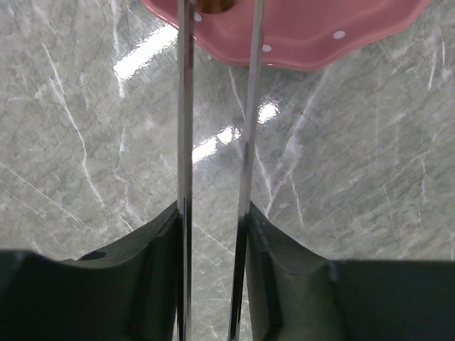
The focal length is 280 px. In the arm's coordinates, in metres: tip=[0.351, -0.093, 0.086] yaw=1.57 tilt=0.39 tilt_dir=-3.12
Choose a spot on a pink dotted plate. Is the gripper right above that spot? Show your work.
Pink dotted plate: pixel (308, 33)
Spot straight below the gripper: (221, 149)
Error right in the image: about 0.054 m
Error up in the image: about 0.082 m
Image right, in the arm's axes = (cos(yaw), sin(yaw)) = (cos(1.57), sin(1.57)) = (0.001, 1.000)
Image up, in the arm's axes = (-sin(yaw), cos(yaw)) = (-1.000, 0.001)
Move = error right * image right + error up * image up = 0.054 * (0.001, 1.000) + 0.082 * (-1.000, 0.001) = (-0.082, 0.054) m
Goal = tip + move = (0.351, -0.093) + (-0.082, 0.054) = (0.269, -0.039) m
Distance to move = sqrt((-0.082)^2 + 0.054^2) = 0.098 m
Lined up (within 0.02 m)? 0.098 >= 0.02, so no
